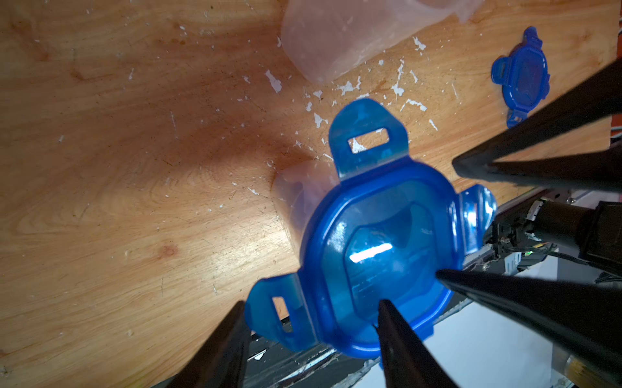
**Question:** Need the left-right offset of the blue lid seen at <519, 71> wrt the fingertips.
(A) right: 0.284 meters
(B) left: 0.284 meters
**Answer:** A

**Question:** Which vertical adjustment, up or down in the camera picture, aims the jaws straight at the blue lid seen at <519, 71>?
(A) up
(B) down
**Answer:** A

**Question:** What's the forward offset of the blue lid seen at <519, 71> from the fingertips along the tool axis?
(A) 0.109 meters
(B) 0.274 meters
(C) 0.173 meters
**Answer:** B

